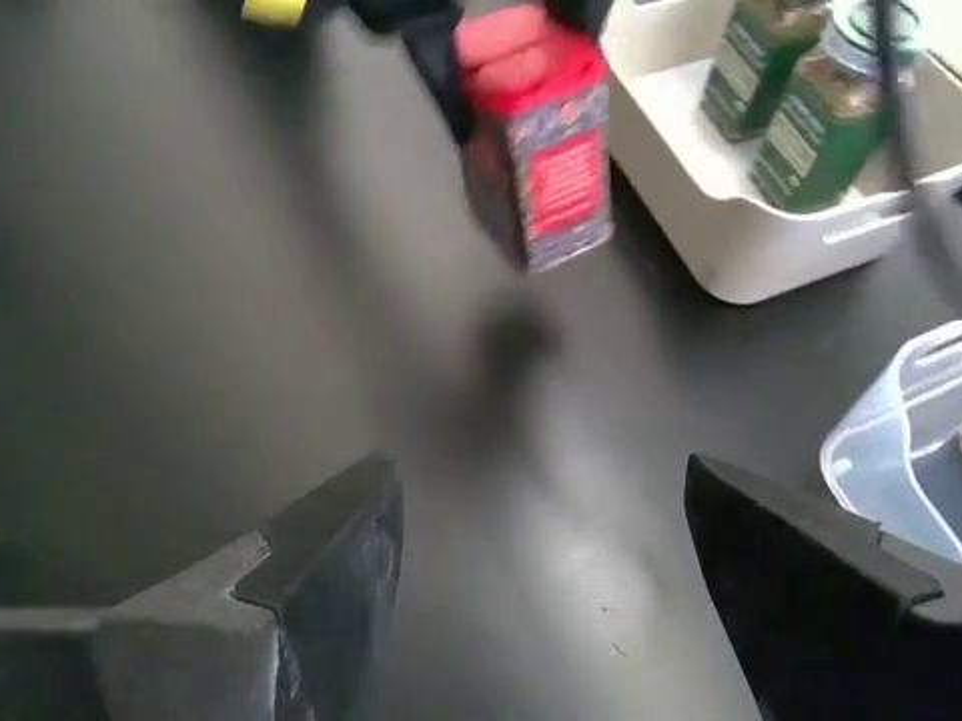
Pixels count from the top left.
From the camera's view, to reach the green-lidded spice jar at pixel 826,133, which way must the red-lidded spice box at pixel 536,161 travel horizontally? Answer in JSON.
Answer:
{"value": "right"}
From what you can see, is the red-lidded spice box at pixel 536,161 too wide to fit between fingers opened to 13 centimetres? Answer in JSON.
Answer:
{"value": false}
